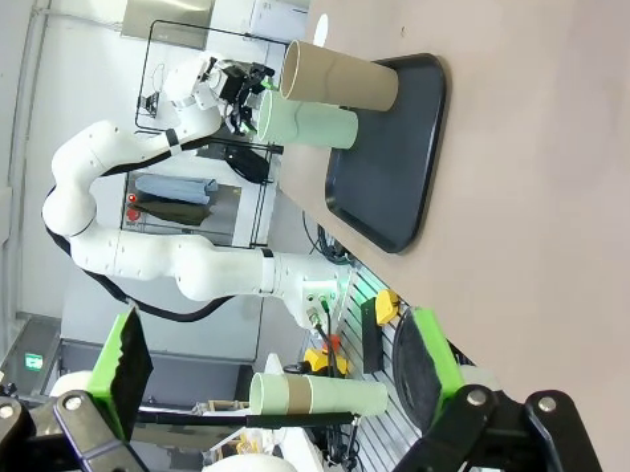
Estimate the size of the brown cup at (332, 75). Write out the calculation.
True size ≈ 16.8 cm
Edge pixels: (283, 69), (396, 83)
Size in pixels = √((396 - 283)² + (83 - 69)²) = 114 px
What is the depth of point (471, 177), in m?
0.483
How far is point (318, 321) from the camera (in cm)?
107.8
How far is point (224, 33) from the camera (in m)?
4.264
